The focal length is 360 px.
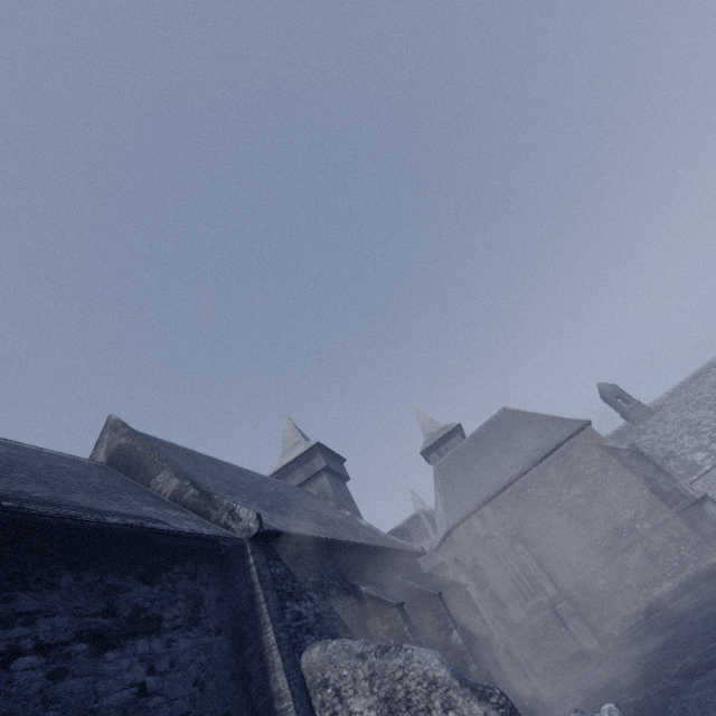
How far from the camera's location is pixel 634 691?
1062 centimetres

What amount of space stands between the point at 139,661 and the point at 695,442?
36732 mm

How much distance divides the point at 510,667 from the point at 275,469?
1534 centimetres

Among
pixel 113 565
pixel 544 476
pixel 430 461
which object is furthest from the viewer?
pixel 430 461

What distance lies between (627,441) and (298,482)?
29.4 m

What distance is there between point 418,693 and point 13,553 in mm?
6220

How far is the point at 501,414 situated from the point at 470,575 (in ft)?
34.5

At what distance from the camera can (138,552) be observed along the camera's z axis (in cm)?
616

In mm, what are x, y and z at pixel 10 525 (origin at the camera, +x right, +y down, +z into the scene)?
(-4681, 2254, 4824)

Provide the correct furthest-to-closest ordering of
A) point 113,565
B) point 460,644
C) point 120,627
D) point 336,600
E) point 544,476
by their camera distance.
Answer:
point 544,476, point 460,644, point 336,600, point 113,565, point 120,627

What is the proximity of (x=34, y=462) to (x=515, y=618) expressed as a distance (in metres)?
21.4

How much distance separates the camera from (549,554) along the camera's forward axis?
18.5 meters

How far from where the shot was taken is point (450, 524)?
21.6 metres

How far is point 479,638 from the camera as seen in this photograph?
51.5 ft

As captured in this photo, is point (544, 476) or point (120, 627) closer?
point (120, 627)

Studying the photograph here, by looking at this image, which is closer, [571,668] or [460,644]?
[460,644]

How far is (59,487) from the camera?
21.2 feet

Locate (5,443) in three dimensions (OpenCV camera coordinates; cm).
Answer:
(-851, 206, 863)

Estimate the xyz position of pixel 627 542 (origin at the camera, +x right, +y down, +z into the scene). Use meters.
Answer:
(12.87, 8.80, 17.12)

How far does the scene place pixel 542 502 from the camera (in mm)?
19531

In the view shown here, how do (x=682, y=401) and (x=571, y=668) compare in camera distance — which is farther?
(x=682, y=401)

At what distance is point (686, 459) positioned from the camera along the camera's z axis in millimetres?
26812

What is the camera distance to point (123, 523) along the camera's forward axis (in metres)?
5.63
